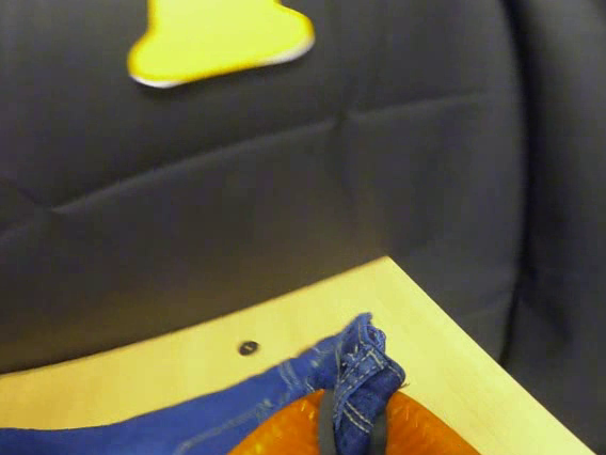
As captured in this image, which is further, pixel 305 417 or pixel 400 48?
pixel 400 48

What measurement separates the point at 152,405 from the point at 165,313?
0.133 m

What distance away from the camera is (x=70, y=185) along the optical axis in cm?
28.2

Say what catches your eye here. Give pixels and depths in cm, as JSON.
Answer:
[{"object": "table", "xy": [469, 380], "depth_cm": 22.5}]

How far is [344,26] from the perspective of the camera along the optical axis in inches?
11.26

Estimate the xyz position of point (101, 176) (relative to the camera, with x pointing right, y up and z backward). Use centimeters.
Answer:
(-19.5, 5.6, -28.9)

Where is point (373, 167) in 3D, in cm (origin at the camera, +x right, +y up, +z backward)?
(7.9, 7.8, -37.6)

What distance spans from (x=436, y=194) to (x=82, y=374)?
54.4 centimetres

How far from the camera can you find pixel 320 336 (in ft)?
1.088

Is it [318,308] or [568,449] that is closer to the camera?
[568,449]

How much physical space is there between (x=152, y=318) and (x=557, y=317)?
56.7 centimetres

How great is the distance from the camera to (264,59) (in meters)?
0.282

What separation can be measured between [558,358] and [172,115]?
64.2cm

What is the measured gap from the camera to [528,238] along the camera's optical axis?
1.390 feet

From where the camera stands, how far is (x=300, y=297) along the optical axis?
412 mm

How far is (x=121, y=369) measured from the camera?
35.2cm

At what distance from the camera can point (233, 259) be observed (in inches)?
14.85

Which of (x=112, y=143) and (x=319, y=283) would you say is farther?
(x=319, y=283)
